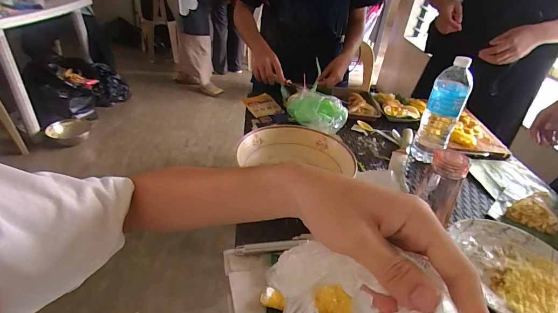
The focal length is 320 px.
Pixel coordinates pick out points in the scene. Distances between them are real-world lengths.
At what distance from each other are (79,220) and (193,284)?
3.263 ft

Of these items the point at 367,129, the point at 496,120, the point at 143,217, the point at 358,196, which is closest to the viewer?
the point at 358,196

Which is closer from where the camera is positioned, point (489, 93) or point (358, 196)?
point (358, 196)

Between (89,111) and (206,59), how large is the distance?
0.987 metres

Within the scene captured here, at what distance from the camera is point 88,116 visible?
2.152 metres

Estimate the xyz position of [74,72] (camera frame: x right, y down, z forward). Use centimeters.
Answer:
(-148.3, -60.8, 230.4)

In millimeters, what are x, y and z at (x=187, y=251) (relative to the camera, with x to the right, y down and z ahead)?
(-385, 402, 1338)

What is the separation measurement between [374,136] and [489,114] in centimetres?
54.8

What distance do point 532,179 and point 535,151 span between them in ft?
2.086

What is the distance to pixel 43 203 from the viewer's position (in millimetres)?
284

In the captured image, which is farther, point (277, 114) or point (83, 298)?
point (83, 298)

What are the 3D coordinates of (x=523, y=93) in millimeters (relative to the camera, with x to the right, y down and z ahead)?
(810, -209, 1049)

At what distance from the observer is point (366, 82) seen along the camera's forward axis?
6.318 feet

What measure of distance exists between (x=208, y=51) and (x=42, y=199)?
264.0 centimetres

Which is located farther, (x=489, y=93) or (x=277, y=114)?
(x=489, y=93)

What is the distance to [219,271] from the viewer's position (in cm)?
122.4

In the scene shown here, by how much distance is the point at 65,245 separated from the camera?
0.991ft

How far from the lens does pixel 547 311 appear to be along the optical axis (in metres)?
0.466

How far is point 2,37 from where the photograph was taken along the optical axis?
5.396 ft

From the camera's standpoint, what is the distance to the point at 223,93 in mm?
2759

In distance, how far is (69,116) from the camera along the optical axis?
6.844 feet

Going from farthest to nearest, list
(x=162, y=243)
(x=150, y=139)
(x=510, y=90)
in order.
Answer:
(x=150, y=139) → (x=162, y=243) → (x=510, y=90)

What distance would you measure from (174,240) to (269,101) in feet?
2.639
